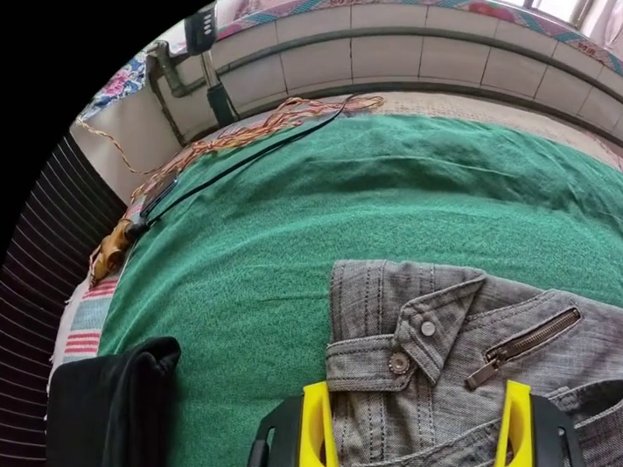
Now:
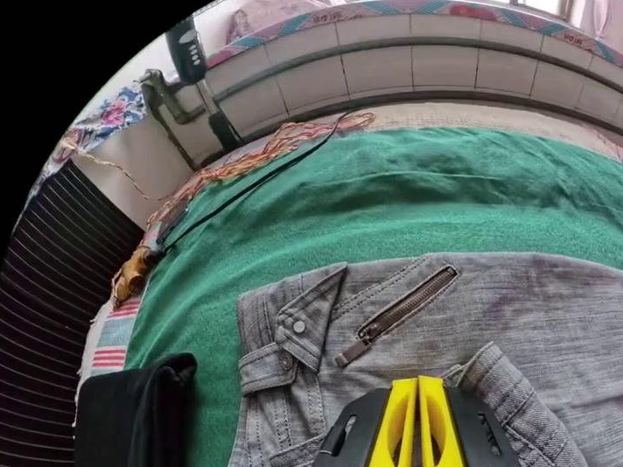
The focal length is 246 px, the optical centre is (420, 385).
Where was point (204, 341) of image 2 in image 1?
[188, 324]
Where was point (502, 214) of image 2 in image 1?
[516, 212]
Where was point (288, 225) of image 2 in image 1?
[289, 201]
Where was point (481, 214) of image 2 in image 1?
[496, 209]
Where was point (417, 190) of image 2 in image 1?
[432, 177]
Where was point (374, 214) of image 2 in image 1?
[386, 197]
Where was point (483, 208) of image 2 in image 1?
[497, 203]
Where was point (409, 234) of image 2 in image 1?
[425, 222]
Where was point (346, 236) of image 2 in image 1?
[357, 217]
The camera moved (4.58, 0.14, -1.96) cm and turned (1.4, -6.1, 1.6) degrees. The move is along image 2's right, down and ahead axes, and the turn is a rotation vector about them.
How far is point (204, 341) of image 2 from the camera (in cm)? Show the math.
In image 1: (188, 324)
Lens distortion: too large to triangulate
Depth by eye ≈ 27.5 cm
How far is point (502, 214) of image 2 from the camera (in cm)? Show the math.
In image 1: (516, 212)
Lens distortion: too large to triangulate
Depth by eye ≈ 31.9 cm
